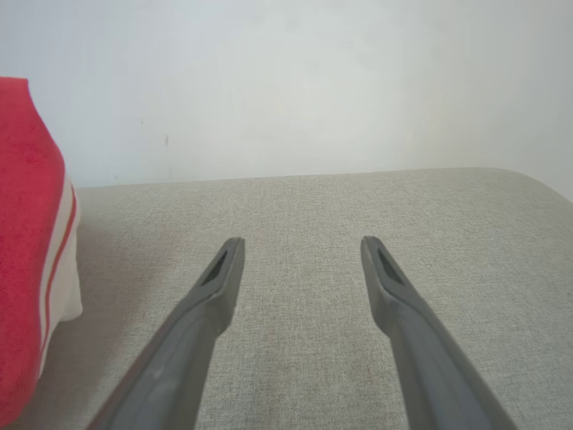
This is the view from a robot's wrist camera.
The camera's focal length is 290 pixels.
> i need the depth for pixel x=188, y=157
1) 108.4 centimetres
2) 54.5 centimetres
2
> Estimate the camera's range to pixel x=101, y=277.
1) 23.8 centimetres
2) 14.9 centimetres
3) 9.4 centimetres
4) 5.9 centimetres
1
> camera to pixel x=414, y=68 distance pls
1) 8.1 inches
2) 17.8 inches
2
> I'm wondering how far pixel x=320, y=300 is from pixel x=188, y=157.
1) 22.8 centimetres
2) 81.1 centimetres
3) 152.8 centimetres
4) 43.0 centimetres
4
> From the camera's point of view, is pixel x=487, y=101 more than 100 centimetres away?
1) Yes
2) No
2
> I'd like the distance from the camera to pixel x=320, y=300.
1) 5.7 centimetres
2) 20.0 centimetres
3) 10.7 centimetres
2
